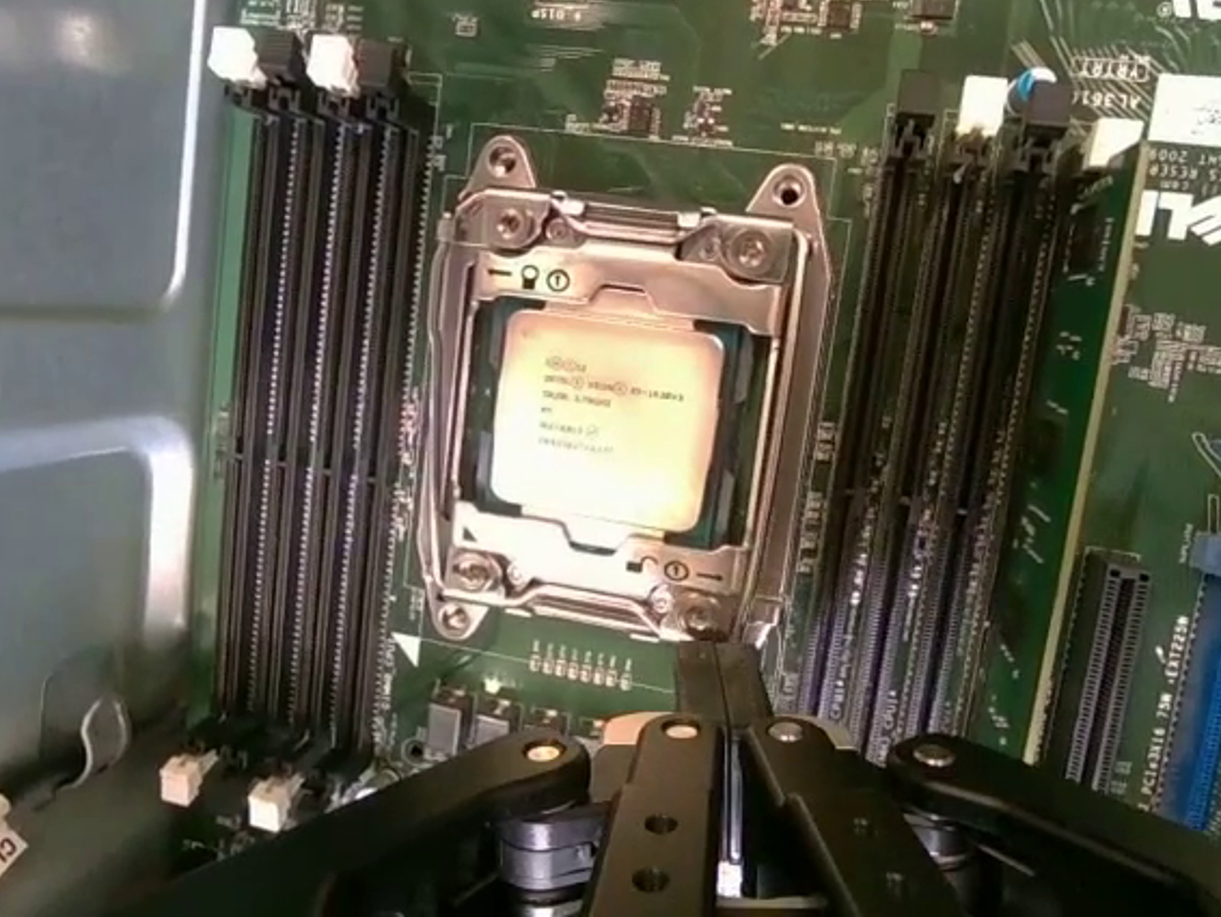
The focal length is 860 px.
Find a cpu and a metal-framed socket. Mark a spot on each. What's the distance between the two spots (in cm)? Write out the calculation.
Cpu: at (605, 415), depth ≈ 16.0 cm
Metal-framed socket: at (456, 445), depth ≈ 16.8 cm
Gap across the image ≈ 3.0 cm
Depth gap = 16.8 − 16.0 = 0.8 cm
Total distance = √(gap across the image² + depth gap²) = √(3.0² + 0.8²) = 3.1 cm
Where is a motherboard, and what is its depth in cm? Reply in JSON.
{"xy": [820, 11], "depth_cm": 15.4}
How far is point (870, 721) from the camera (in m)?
0.163
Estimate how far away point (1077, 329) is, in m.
0.134
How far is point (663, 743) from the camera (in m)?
0.110
